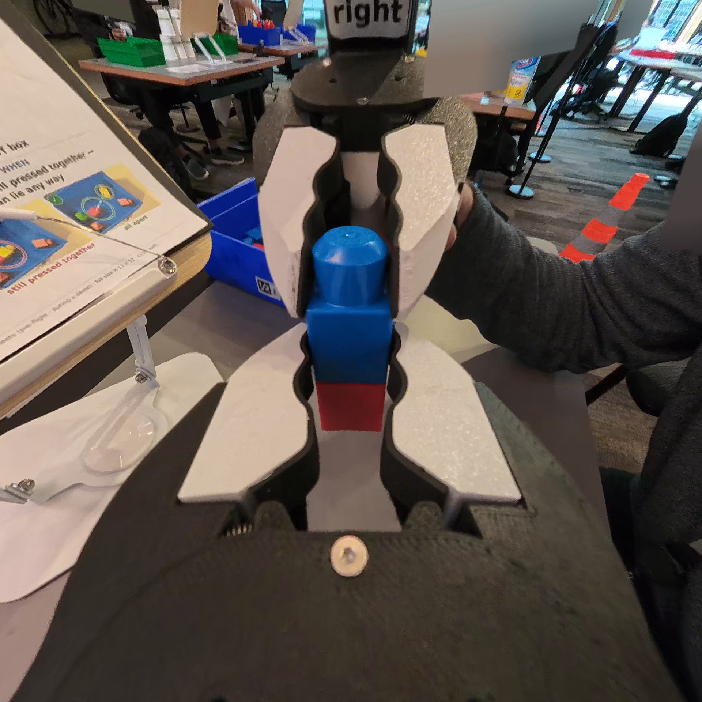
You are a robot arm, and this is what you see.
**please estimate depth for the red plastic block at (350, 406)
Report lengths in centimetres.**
13.5 centimetres

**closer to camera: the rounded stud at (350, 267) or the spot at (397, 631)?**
the spot at (397, 631)

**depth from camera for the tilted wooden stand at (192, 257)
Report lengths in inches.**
10.2 inches

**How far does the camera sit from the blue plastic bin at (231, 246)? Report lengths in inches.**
15.7 inches

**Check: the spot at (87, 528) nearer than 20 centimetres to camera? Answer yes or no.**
no

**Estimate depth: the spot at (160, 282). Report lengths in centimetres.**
21.6 centimetres

